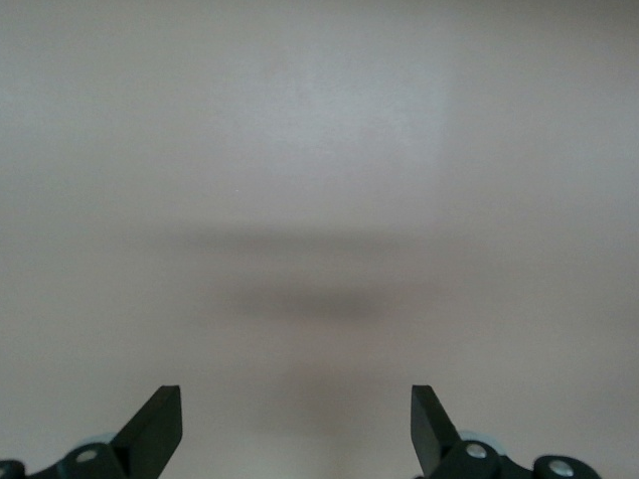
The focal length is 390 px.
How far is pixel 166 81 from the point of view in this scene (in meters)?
0.51

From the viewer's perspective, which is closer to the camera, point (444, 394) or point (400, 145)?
point (400, 145)

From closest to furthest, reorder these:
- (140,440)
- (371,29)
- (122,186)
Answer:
(140,440) < (371,29) < (122,186)

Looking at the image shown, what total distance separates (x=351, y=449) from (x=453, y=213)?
39.8 cm

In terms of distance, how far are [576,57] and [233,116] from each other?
45.1cm

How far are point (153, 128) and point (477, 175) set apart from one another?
0.44m

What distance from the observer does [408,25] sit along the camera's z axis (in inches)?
19.44

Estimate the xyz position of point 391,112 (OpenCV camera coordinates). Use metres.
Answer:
(0.096, -0.168, 0.515)

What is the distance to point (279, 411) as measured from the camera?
0.60 meters

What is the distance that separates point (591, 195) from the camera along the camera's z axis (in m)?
0.53

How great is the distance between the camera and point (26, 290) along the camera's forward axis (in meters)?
0.56

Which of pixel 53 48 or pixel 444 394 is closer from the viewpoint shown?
pixel 53 48

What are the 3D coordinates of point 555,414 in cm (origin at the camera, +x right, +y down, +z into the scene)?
(36.8, 27.2, 59.6)

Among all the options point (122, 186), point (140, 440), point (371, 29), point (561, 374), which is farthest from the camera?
point (561, 374)

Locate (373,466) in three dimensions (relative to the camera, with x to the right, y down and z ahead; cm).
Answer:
(8.7, 36.4, 61.6)

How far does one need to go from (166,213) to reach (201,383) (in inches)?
10.32

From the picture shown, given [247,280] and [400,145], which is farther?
[247,280]

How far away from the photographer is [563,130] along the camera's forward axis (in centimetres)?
51.7

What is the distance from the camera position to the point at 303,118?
517 mm

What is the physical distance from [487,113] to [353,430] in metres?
0.50

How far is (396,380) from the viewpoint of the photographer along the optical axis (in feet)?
1.93

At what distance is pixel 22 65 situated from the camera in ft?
1.66

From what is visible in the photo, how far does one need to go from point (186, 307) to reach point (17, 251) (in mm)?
251
